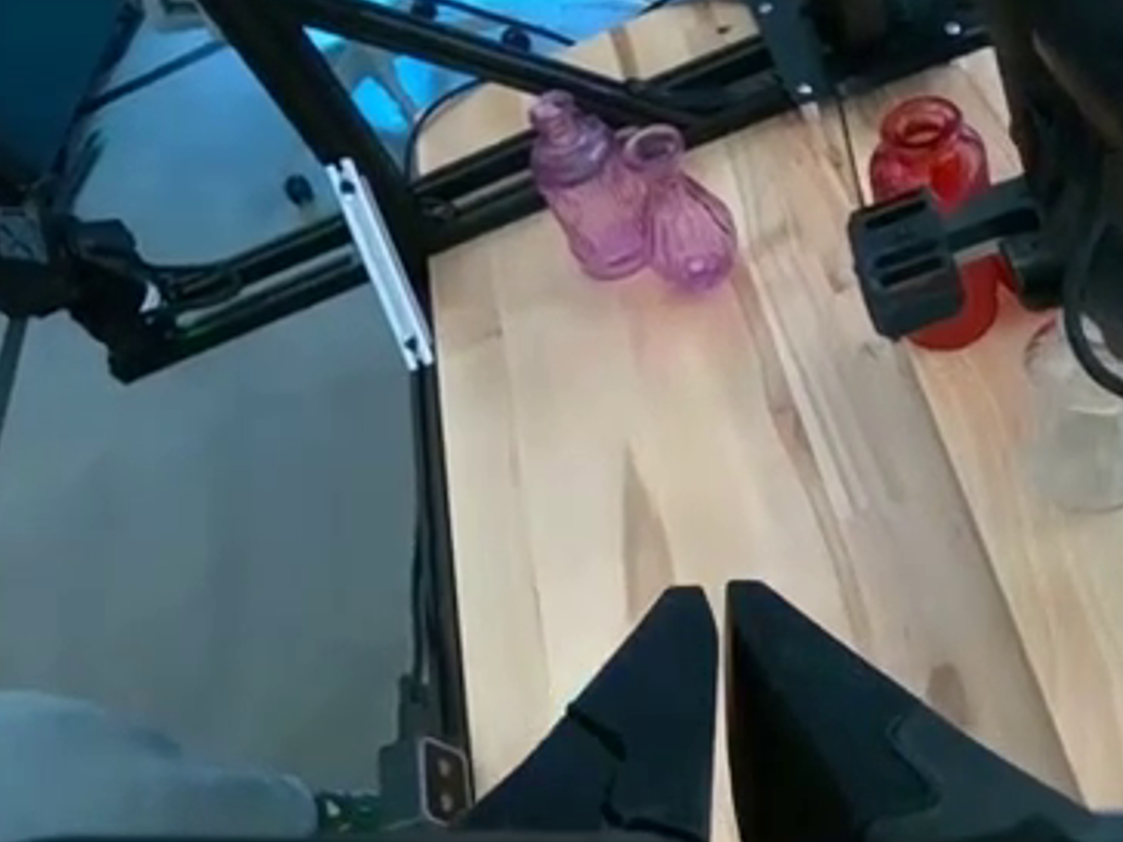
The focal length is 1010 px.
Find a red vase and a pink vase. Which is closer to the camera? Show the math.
Red vase: at (930, 158), depth ≈ 43.5 cm
Pink vase: at (692, 223), depth ≈ 62.7 cm
Compare the depths: 43.5 < 62.7
Closer: red vase
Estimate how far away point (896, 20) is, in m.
0.70
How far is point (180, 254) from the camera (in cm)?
241.0
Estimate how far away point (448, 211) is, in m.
0.77
